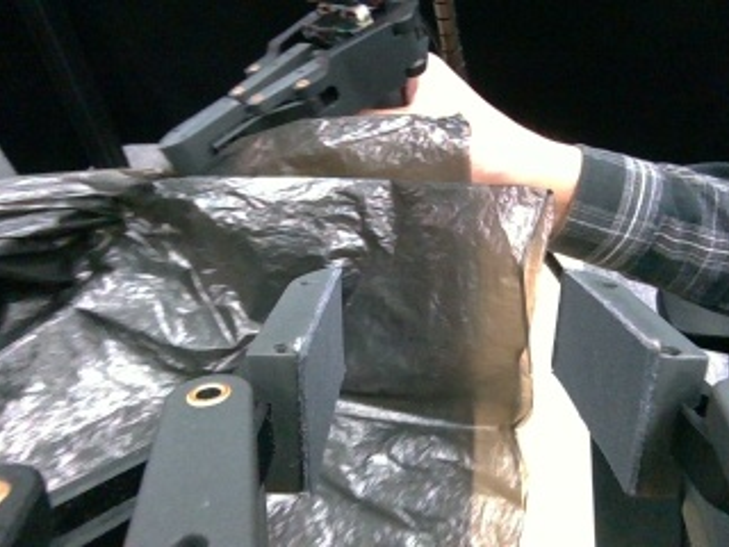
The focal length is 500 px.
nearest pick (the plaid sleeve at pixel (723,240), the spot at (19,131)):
the plaid sleeve at pixel (723,240)
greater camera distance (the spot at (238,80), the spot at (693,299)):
the spot at (238,80)
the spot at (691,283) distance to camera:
30 cm
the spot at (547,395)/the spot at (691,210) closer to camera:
the spot at (691,210)
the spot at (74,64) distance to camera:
145 cm
